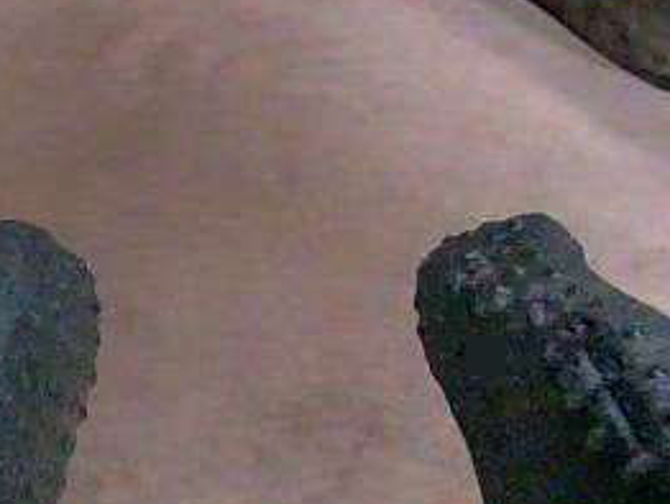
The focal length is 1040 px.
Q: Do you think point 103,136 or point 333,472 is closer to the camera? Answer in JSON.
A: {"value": "point 333,472"}
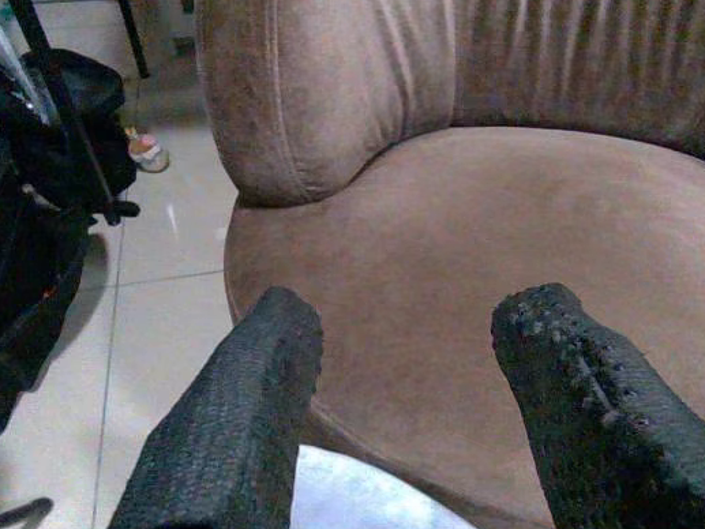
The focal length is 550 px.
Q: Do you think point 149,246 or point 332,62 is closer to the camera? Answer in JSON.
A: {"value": "point 332,62"}
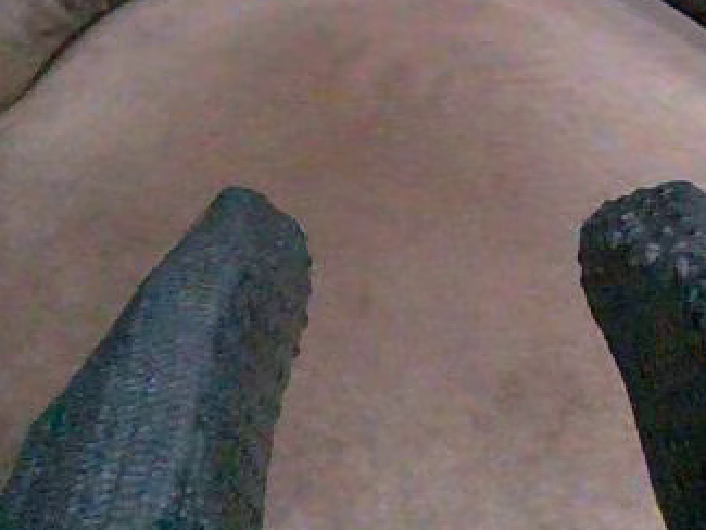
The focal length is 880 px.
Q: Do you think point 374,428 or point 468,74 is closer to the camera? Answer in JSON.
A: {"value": "point 374,428"}
